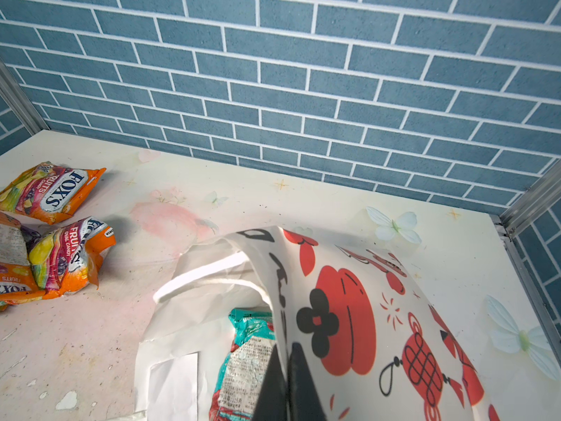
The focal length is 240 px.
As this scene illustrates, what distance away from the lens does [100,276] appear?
0.380m

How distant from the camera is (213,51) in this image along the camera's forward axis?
17.62 inches

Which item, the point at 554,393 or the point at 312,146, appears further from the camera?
the point at 312,146

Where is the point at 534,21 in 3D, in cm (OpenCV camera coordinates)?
(34.4, -24.0, 32.6)

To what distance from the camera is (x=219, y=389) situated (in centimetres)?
19.9

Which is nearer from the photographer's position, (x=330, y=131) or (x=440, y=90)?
(x=440, y=90)

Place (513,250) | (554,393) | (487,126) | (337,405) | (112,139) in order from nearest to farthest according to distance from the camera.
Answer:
(337,405)
(554,393)
(487,126)
(513,250)
(112,139)

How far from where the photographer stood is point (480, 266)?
1.389 feet

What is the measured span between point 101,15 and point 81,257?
1.359ft

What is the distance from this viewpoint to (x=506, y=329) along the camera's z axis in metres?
0.350

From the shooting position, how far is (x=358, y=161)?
0.526 m

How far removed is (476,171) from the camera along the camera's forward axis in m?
0.478

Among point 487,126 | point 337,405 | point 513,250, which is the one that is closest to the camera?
point 337,405

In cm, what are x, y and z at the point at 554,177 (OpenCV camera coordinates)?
(51.3, -5.9, 43.6)

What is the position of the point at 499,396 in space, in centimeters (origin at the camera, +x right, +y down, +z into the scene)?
(28.6, 22.7, 29.2)

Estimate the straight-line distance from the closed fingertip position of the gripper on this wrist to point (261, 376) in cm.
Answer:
13.9

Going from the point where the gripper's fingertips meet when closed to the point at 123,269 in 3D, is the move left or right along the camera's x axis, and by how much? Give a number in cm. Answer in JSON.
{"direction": "left", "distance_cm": 25.6}

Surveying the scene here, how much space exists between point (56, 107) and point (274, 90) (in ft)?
1.924

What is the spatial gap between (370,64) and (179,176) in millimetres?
433

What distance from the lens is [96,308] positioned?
1.141ft

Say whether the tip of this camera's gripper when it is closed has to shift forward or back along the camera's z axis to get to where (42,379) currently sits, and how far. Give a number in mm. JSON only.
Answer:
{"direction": "forward", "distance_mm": 198}

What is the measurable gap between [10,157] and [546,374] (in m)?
1.078

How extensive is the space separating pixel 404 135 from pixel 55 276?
2.039 ft

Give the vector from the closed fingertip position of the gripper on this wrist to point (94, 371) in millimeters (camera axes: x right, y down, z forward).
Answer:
(-238, 137, 205)

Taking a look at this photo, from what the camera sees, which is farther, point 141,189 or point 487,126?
point 141,189

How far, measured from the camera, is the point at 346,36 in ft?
1.264

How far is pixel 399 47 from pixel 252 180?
13.79 inches
